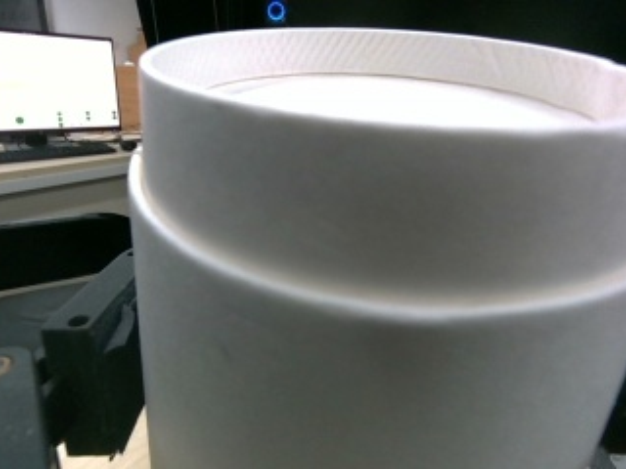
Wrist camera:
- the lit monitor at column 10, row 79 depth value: 1.4 m.
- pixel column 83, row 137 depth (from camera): 1.8 m.
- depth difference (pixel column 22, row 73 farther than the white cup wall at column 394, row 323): 1.4 m.
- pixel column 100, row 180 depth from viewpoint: 1.5 m.
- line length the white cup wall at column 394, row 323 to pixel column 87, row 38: 1.9 m.
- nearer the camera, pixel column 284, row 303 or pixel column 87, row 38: Pixel column 284, row 303.
